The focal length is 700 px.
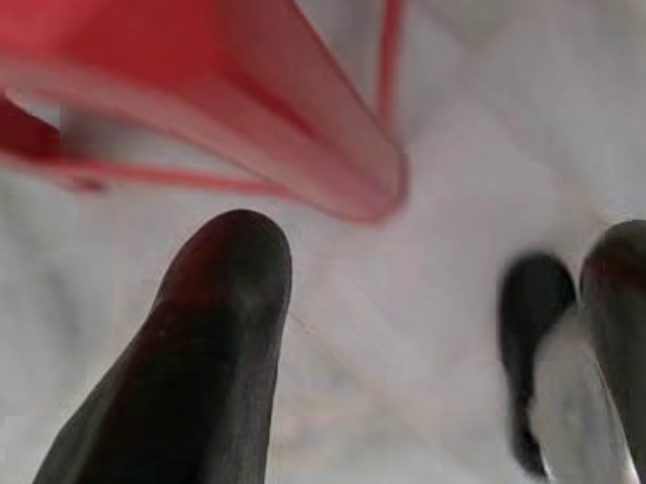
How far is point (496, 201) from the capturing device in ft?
2.022

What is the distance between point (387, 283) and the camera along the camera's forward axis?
63.5 cm

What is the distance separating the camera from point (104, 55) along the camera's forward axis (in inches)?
8.51

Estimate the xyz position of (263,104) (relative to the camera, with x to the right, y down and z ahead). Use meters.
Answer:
(-0.024, -0.057, 0.292)

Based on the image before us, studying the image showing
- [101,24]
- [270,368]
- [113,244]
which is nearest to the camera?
[270,368]

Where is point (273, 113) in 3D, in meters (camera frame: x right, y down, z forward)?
(-0.021, -0.056, 0.306)

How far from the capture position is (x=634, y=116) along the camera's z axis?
594mm

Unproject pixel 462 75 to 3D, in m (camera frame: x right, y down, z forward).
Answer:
(0.126, -0.150, 0.619)

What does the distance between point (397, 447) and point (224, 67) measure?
47.5cm

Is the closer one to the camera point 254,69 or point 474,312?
point 254,69

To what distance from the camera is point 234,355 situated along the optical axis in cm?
7.1

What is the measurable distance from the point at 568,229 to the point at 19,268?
52.4 centimetres

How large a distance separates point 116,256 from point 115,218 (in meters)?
0.036

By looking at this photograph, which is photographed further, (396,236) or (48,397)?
(48,397)

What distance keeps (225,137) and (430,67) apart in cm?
36.2

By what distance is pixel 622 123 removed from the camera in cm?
59.6

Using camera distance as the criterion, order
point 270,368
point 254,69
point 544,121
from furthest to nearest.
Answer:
point 544,121 > point 254,69 > point 270,368

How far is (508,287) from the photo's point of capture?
608 mm

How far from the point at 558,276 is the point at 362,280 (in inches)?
6.89

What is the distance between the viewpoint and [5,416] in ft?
2.364

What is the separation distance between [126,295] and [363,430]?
0.842ft

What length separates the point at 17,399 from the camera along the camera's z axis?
0.716m

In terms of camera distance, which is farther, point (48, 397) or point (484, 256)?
point (48, 397)
